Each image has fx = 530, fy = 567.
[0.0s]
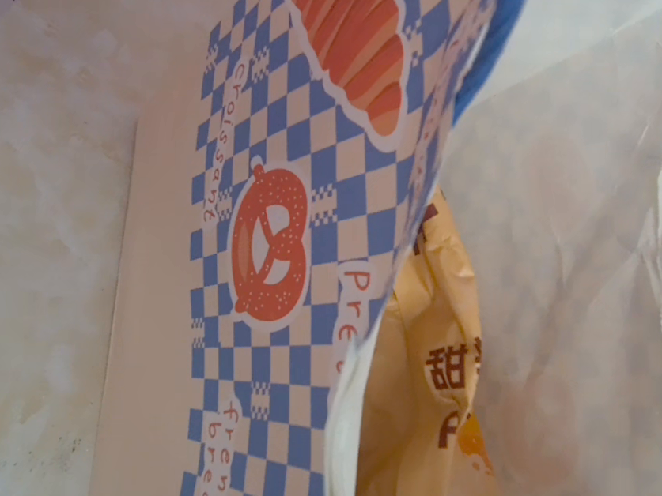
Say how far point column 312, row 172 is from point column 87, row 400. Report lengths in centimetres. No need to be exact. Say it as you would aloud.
Twenty-two centimetres

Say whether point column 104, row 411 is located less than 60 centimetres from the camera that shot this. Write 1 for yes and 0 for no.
1

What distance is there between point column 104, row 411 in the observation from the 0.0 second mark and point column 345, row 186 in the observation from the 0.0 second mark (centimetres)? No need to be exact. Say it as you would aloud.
Twenty-two centimetres

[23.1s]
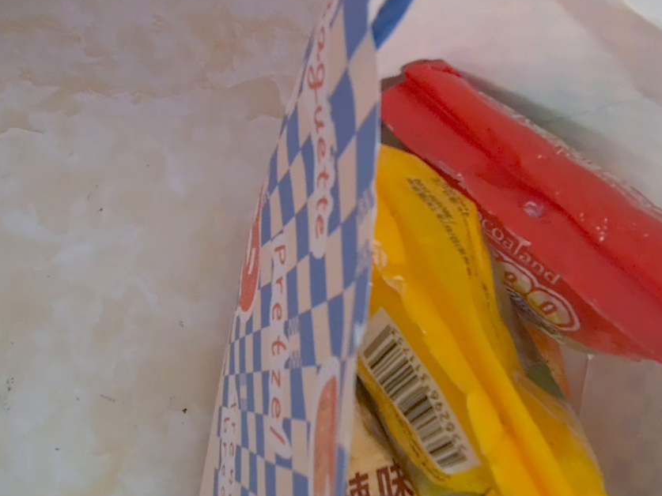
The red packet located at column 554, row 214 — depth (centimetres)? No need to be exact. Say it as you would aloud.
Eighteen centimetres

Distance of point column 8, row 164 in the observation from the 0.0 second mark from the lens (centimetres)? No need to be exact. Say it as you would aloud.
Thirty centimetres

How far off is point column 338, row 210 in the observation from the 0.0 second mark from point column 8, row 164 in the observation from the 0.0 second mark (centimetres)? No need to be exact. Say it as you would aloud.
Twenty-five centimetres

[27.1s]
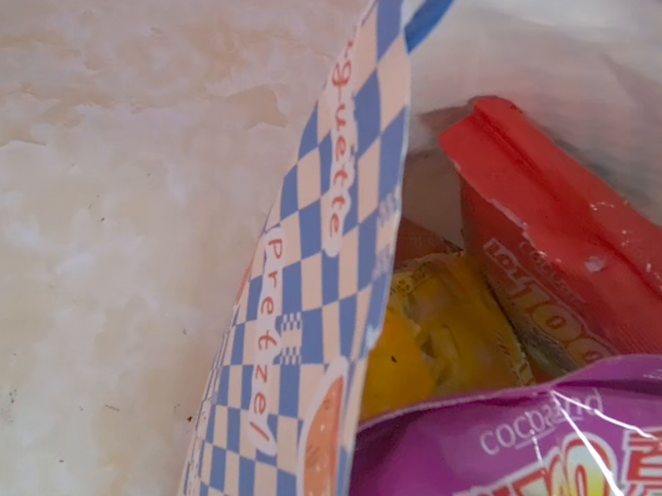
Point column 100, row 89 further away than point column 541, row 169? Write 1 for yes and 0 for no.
1

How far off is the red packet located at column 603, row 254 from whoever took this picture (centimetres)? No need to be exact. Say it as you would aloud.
Nineteen centimetres

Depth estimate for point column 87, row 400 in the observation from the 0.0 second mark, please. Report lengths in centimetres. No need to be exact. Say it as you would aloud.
Thirty centimetres

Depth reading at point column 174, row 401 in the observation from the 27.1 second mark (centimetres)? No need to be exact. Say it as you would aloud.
Thirty-one centimetres

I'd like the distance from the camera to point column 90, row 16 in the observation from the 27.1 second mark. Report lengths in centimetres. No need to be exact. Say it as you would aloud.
Thirty-four centimetres

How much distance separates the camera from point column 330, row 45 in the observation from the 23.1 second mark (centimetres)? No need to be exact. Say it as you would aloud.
Ten centimetres

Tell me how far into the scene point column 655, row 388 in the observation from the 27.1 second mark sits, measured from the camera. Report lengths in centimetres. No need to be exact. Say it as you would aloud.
Fifteen centimetres

